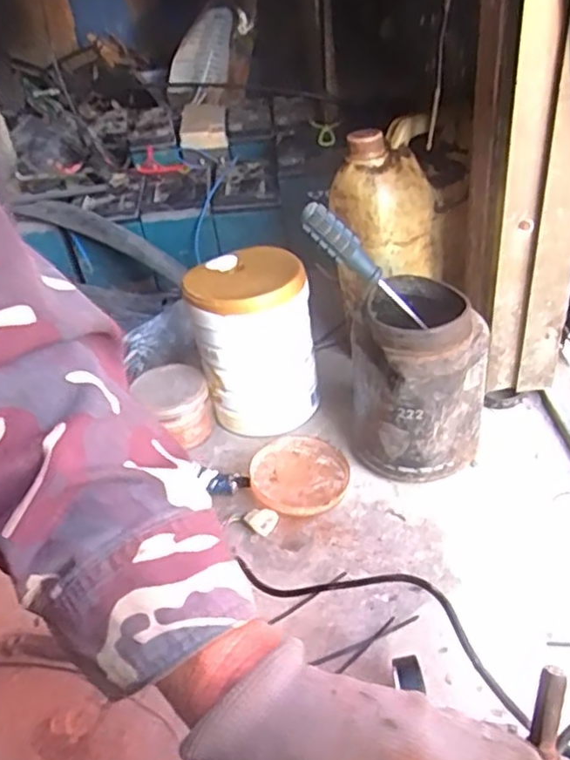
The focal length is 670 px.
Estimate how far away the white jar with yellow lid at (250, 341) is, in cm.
74.5
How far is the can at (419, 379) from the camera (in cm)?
67.9
